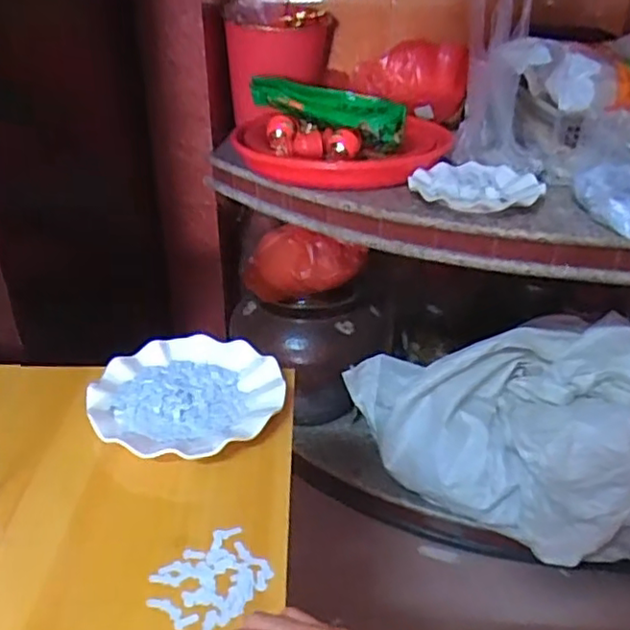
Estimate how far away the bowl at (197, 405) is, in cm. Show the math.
Opposite edges: (86, 394), (286, 394)
Physical size: about 20.0 cm
Apparent size = 286 - 86 = 200 px
Focal length: about 630 px
Distance = focal length * physical size / apparent size = 630 * 20.0 / 200 = 63.0 cm
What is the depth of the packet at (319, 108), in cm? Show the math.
Opposite edges: (250, 89), (404, 127)
Physical size: about 25.7 cm
Apparent size = sqrt((404 - 250)^2 + (127 - 89)^2) = 159 px
Distance = focal length * physical size / apparent size = 630 * 25.7 / 159 = 101.8 cm
